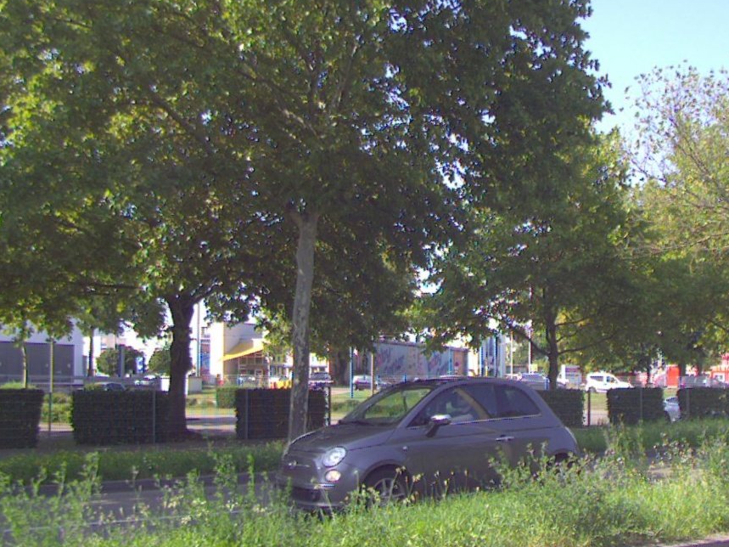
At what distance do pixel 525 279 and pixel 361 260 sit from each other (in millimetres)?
9354

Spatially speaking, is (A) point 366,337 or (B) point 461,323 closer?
(A) point 366,337

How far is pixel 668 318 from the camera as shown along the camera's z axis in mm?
36227

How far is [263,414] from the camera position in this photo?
23.0 meters

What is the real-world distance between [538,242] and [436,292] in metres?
5.03

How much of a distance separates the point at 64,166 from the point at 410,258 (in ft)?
30.2

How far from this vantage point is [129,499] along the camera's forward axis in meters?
10.3

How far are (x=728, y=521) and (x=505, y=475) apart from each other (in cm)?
202

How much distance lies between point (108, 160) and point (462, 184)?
24.2 feet

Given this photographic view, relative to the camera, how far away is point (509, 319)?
3415 centimetres

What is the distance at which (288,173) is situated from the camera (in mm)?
15318

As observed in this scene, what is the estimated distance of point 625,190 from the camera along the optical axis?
27165 millimetres

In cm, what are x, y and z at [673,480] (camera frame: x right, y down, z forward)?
(274, 175, 720)

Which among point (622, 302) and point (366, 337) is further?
point (622, 302)

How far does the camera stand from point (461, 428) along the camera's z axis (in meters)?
8.70

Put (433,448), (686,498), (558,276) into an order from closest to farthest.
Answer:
(686,498)
(433,448)
(558,276)

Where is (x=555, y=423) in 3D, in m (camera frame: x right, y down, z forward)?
(2.18, 1.64, 9.37)

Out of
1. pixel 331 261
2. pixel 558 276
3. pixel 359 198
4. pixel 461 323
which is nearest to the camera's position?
pixel 359 198

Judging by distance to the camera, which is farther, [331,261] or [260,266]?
[331,261]

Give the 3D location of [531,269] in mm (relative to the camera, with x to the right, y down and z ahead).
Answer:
(5754, -96, 28687)

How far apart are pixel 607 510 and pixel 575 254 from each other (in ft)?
74.3

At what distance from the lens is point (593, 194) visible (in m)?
29.7

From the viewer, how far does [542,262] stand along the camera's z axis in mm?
28909
